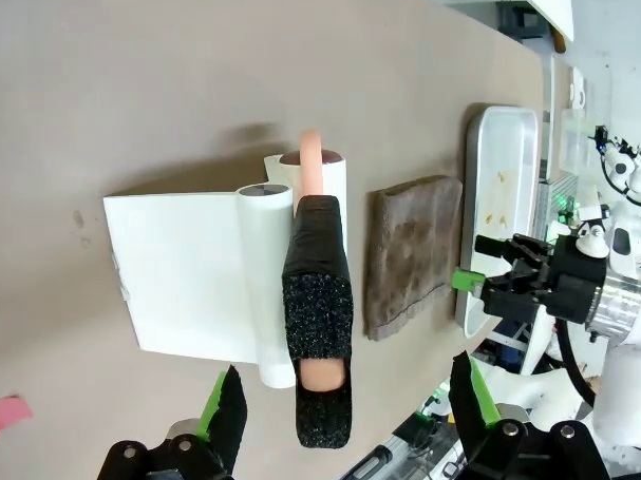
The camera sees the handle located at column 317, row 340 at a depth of 118 millimeters.
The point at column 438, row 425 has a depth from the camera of 1023 millimeters.
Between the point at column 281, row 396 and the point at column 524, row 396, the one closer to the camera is the point at column 281, row 396.
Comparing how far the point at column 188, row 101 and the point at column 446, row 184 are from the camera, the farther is the point at column 446, row 184.
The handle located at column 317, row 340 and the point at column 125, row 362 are 172 millimeters apart.
